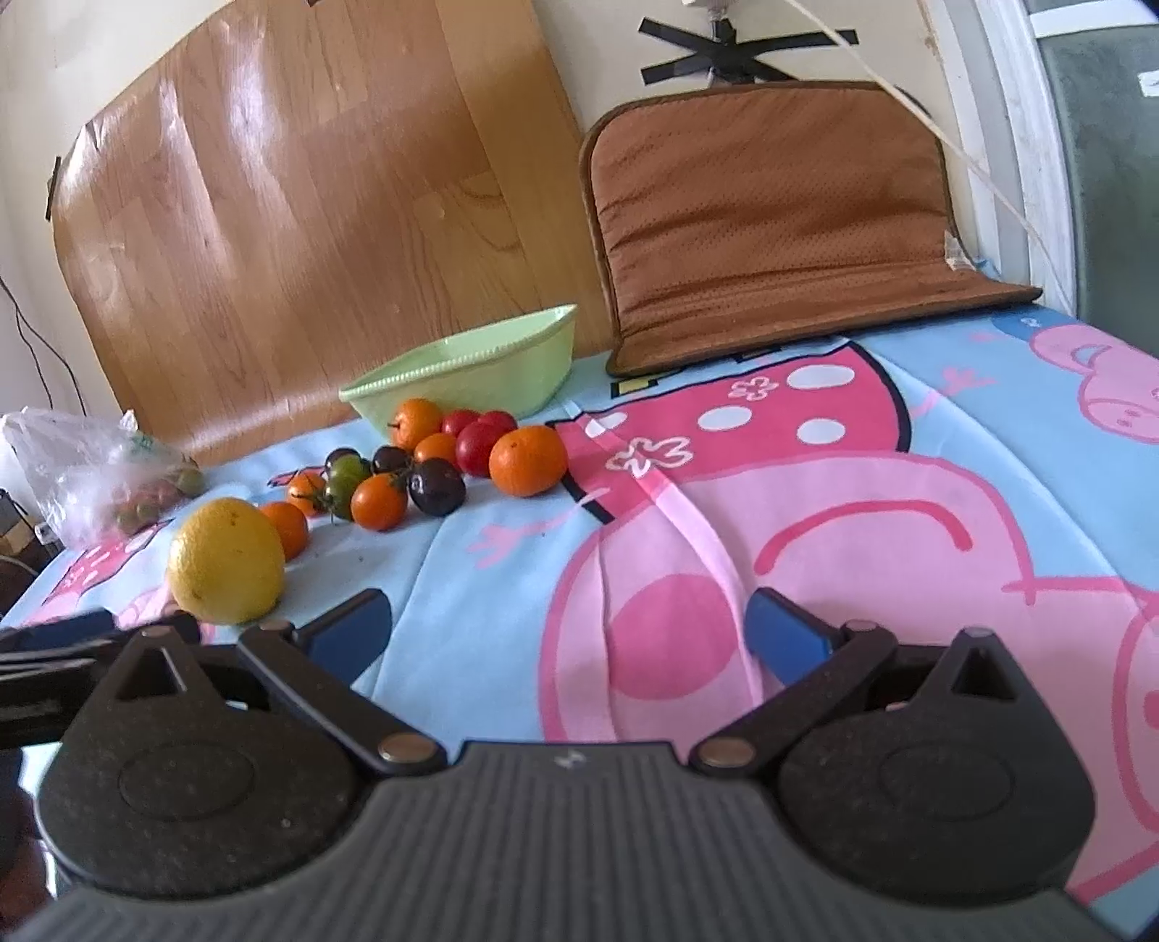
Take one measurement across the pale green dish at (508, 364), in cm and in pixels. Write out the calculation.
Actual size ≈ 16.4 cm
Edge pixels: (357, 411), (571, 352)
Size in the image = √((571 - 357)² + (411 - 352)²) = 222 px
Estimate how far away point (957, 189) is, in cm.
40.2
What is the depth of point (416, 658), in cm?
17.8
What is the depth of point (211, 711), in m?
0.055
